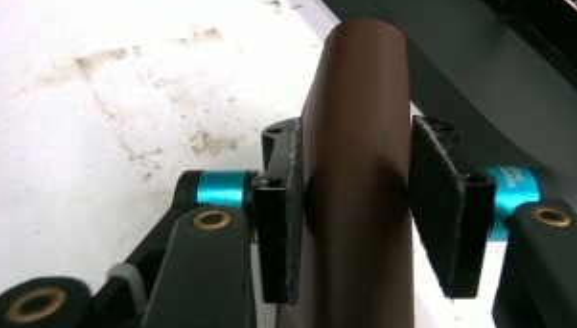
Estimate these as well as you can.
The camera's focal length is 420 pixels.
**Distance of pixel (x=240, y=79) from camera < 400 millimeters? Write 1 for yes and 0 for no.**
1

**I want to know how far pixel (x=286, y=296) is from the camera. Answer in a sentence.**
It's roughly 83 millimeters from the lens.

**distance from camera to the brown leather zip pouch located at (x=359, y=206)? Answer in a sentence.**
I'd estimate 92 millimeters.

